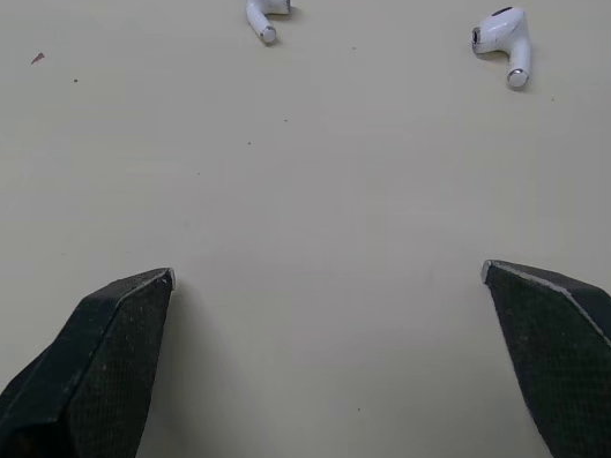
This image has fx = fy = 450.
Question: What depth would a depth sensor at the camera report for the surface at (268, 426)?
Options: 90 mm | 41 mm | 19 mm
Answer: 90 mm

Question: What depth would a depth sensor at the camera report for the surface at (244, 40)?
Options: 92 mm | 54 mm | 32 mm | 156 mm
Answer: 156 mm

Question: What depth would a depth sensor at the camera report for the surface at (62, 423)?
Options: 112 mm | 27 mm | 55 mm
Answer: 55 mm

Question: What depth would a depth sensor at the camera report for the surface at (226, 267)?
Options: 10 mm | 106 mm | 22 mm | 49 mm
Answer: 106 mm

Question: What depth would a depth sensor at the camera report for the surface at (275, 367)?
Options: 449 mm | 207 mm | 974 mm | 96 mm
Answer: 96 mm

